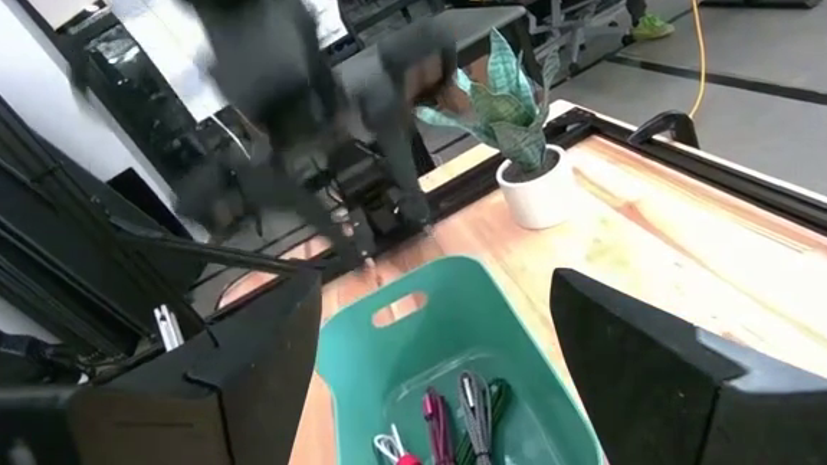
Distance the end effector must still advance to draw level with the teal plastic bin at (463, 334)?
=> 12.4 inches.
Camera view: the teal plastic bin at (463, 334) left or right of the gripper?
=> Right.
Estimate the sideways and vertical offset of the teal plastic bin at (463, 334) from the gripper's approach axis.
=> 2.3 inches to the right, 9.4 inches down.
